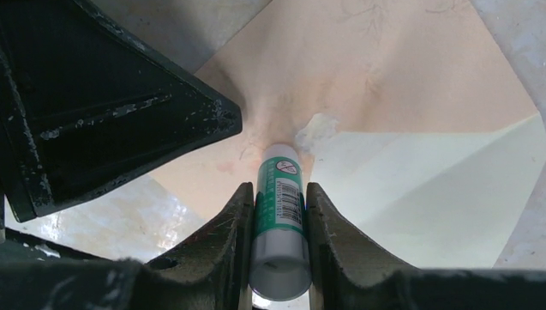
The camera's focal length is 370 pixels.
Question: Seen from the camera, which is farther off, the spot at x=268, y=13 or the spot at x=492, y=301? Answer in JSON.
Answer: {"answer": "spot at x=268, y=13"}

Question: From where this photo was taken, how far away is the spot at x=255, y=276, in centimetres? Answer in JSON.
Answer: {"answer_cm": 11.1}

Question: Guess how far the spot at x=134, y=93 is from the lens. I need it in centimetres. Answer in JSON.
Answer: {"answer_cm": 12.9}

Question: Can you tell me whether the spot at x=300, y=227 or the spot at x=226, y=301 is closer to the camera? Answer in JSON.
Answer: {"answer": "spot at x=226, y=301"}

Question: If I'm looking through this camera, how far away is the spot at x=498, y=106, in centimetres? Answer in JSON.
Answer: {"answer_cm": 15.7}

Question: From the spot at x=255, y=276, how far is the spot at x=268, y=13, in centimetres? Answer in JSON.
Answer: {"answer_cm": 9.9}

